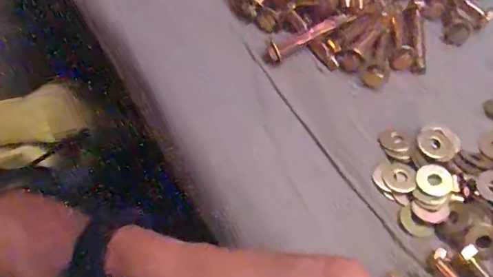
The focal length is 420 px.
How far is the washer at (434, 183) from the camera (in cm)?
26.3
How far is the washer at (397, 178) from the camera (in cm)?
26.7
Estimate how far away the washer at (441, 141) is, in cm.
28.1
